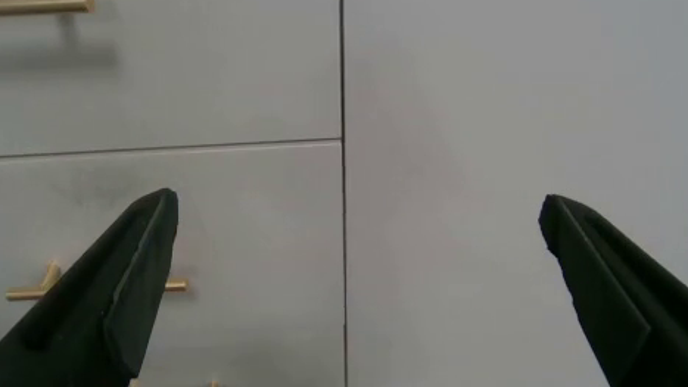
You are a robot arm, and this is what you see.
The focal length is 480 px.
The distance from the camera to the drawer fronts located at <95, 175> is 341 mm.
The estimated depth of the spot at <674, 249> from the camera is 462 mm.
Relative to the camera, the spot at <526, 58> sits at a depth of 310 mm.
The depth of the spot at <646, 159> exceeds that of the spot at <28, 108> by 75 mm.
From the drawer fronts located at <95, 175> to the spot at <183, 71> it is 111 mm.
